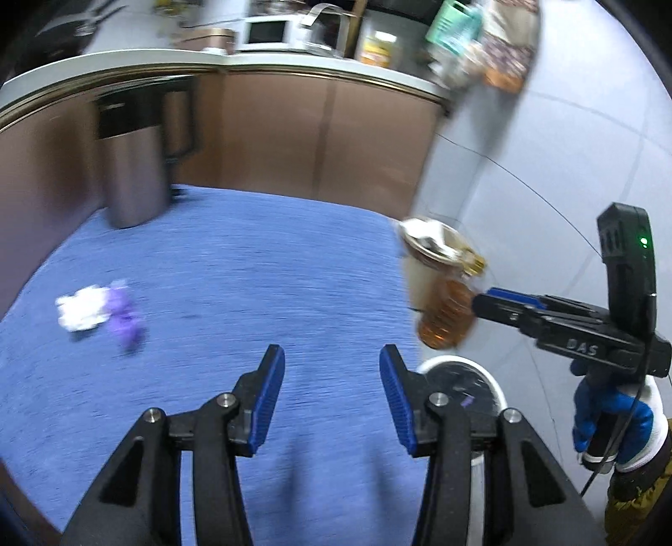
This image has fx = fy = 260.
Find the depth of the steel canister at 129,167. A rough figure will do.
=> The depth is 11 inches.
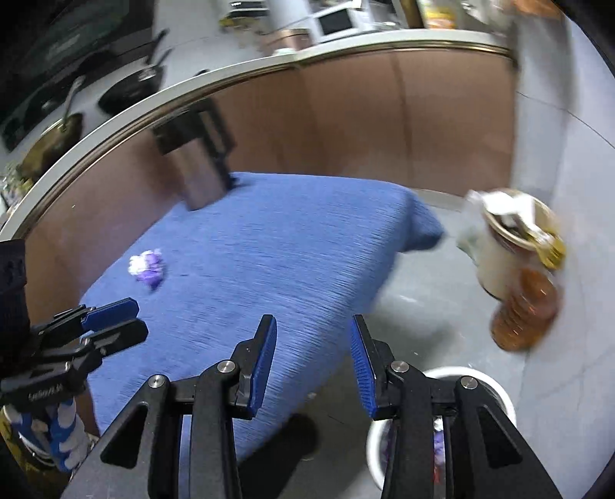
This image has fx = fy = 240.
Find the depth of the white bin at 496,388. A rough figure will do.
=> The depth is 10 inches.
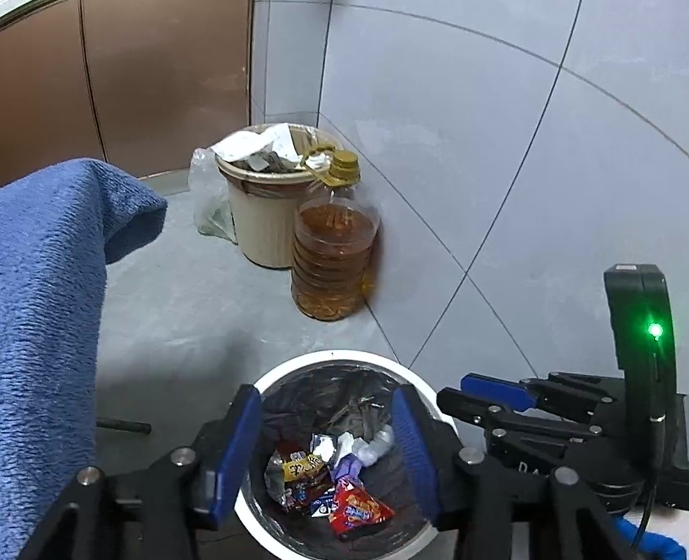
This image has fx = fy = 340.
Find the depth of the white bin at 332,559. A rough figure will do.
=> The depth is 9 inches.
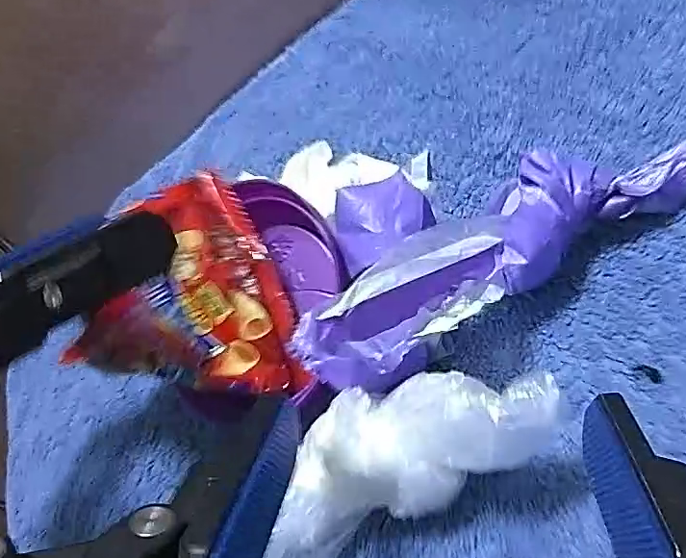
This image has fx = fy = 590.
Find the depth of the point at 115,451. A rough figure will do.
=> The depth is 10 inches.
